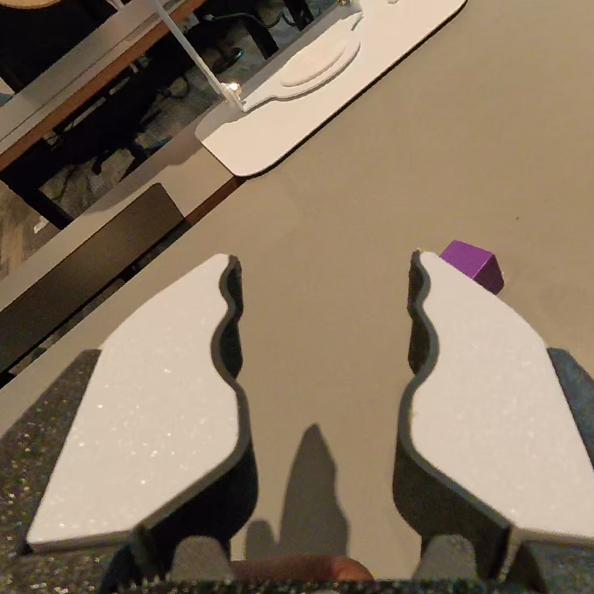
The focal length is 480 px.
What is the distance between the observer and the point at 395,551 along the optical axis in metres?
0.151

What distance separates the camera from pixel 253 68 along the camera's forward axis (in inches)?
115.76

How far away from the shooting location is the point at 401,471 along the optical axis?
0.247 ft

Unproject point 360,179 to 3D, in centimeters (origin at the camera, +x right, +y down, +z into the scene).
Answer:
(4.0, -7.1, 28.4)

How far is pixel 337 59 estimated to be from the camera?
0.381 m

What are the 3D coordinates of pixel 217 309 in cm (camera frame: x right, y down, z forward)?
(-1.7, 0.3, 10.5)

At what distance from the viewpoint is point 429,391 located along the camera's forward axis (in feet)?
0.270

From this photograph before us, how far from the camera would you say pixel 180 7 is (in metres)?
1.386

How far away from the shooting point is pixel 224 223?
0.336m

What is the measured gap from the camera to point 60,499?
0.223 feet

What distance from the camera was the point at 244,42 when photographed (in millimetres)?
3419
